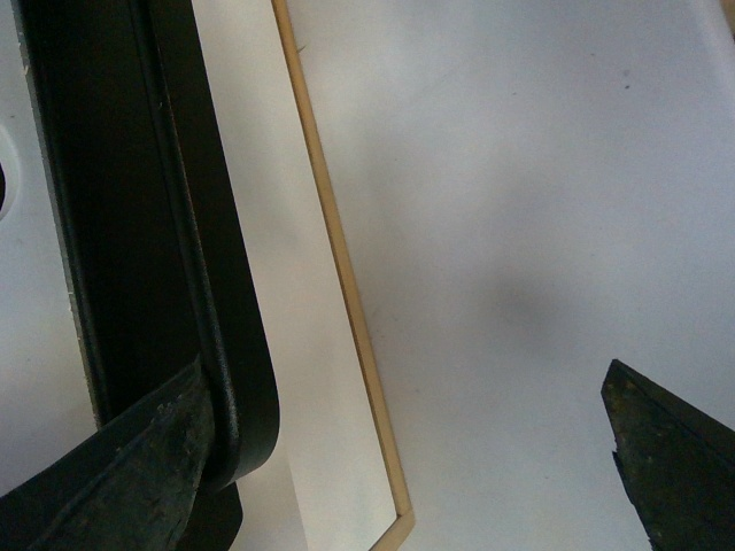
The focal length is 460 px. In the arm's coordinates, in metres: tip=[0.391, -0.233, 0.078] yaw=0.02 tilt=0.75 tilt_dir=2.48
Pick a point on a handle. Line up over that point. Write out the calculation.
Handle: at (172, 230)
Spot straight below the gripper: (559, 309)
Gap right in the picture ≈ -0.035 m
Gap up in the picture ≈ 0.031 m
Picture right, in the arm's axes = (cos(yaw), sin(yaw)) = (cos(0.02), sin(0.02)) = (1.000, 0.020)
Picture up, in the arm's axes = (-sin(yaw), cos(yaw)) = (-0.020, 1.000)
Move = gap right · picture right + gap up · picture up = -0.035 · (1.000, 0.020) + 0.031 · (-0.020, 1.000) = (-0.036, 0.030) m
Target = tip + move = (0.391, -0.233) + (-0.036, 0.030) = (0.355, -0.203) m
Distance to move = √((-0.036)² + 0.030²) = 0.047 m
Already lined up (within 0.02 m)? 0.047 ≥ 0.02, so no
